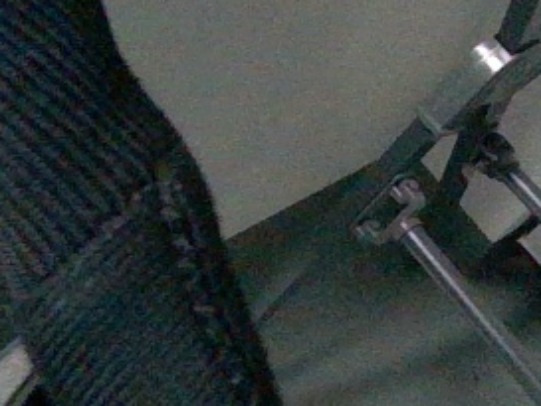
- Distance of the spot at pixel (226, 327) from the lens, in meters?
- I'd estimate 0.071 meters.
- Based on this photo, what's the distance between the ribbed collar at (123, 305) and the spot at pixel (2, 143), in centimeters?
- Somewhere around 1.8 centimeters.
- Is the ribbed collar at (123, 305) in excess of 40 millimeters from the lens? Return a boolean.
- True
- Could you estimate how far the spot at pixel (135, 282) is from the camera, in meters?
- 0.069 meters or so.
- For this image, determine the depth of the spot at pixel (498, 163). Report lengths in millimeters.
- Maybe 871 millimeters.
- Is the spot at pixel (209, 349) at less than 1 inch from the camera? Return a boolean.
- False
